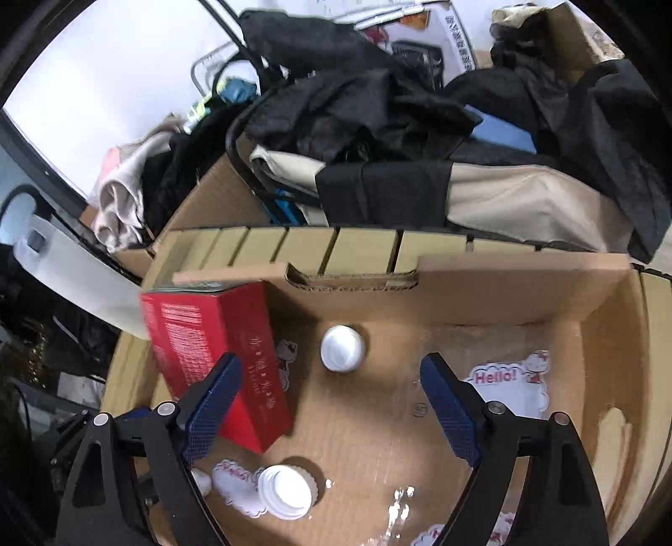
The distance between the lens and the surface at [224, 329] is 12 centimetres.
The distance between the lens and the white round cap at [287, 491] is 12 centimetres.
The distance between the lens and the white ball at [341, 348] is 17 centimetres.
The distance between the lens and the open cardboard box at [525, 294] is 10 centimetres.
